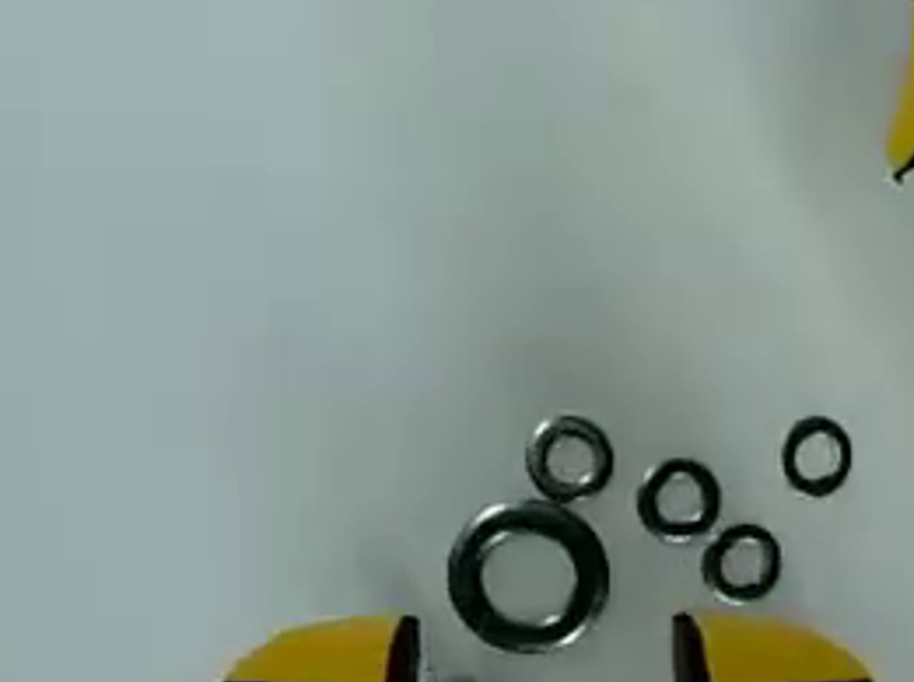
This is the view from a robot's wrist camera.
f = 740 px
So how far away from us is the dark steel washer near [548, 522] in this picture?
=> ~16.2 cm.
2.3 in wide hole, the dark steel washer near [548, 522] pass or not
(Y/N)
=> Y.
